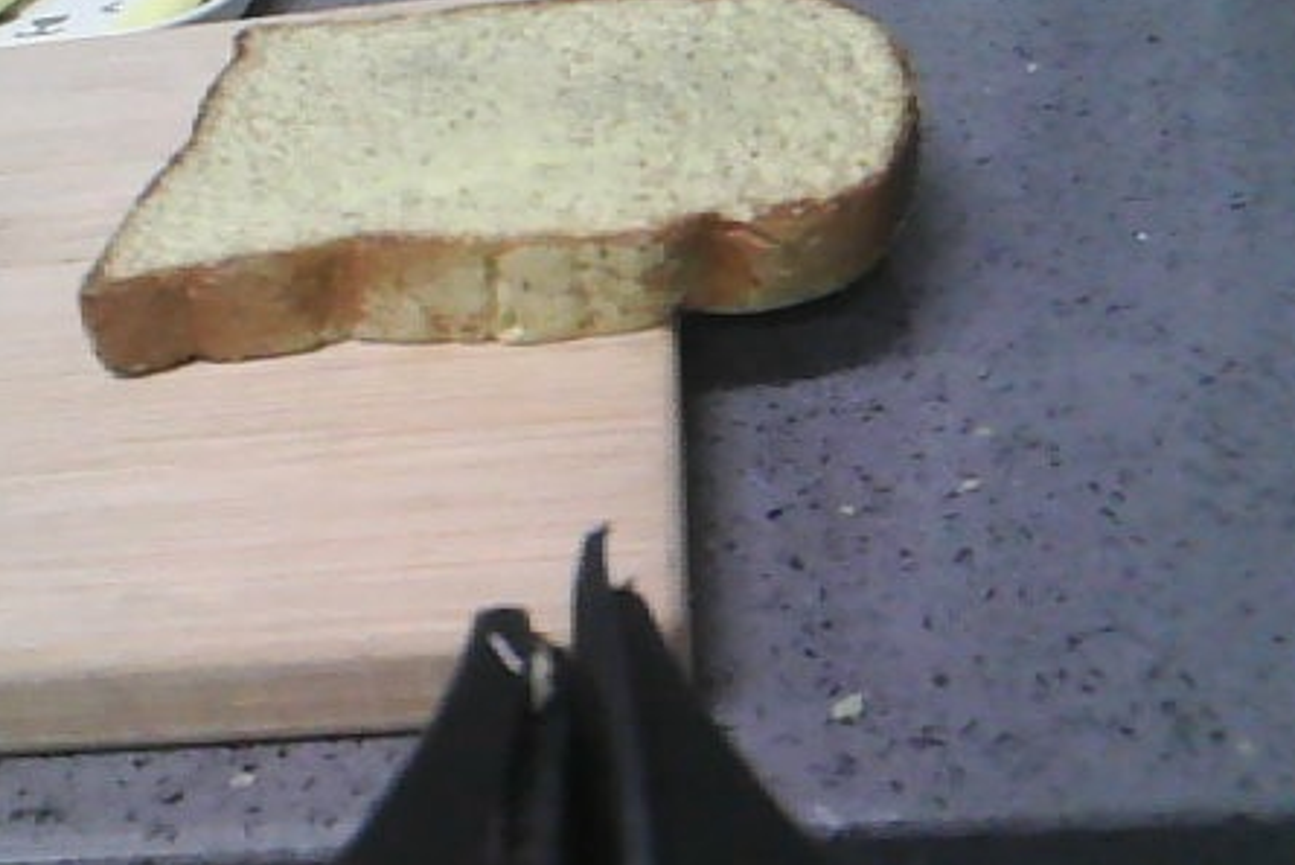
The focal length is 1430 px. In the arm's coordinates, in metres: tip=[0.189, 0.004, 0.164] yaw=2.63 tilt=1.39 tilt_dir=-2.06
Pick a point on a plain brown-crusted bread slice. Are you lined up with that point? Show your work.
Plain brown-crusted bread slice: pixel (522, 179)
Where the gripper would land if lowered vertically: below the image
Gap right in the image: about -0.010 m
Gap up in the image: about 0.145 m
Image right, in the arm's axes = (cos(yaw), sin(yaw)) = (cos(2.63), sin(2.63)) = (-0.872, 0.490)
Image up, in the arm's axes = (-sin(yaw), cos(yaw)) = (-0.490, -0.872)
Move = gap right * image right + gap up * image up = -0.010 * (-0.872, 0.490) + 0.145 * (-0.490, -0.872) = (-0.062, -0.131) m
Goal = tip + move = (0.189, 0.004) + (-0.062, -0.131) = (0.127, -0.127) m
Length of the move = sqrt((-0.062)^2 + (-0.131)^2) = 0.145 m
Lined up (within 0.02 m)? 0.145 >= 0.02, so no
